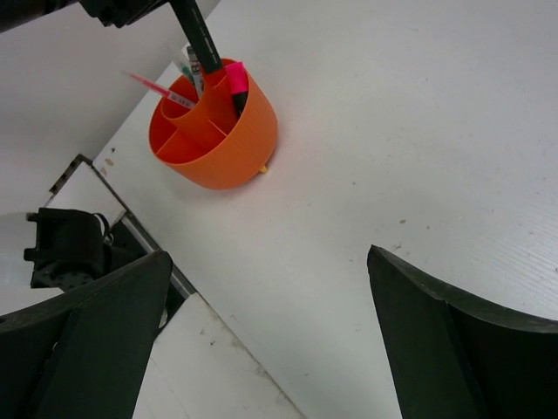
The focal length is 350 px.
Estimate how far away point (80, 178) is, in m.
0.625
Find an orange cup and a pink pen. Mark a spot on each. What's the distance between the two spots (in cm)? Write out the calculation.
Orange cup: at (215, 150), depth ≈ 36.4 cm
Pink pen: at (167, 93), depth ≈ 39.4 cm
Gap across the image ≈ 9.4 cm
Depth gap = 39.4 − 36.4 = 3.0 cm
Distance = √(gap across the image² + depth gap²) = √(9.4² + 3.0²) = 9.9 cm
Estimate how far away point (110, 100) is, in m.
0.637
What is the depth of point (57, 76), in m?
0.564
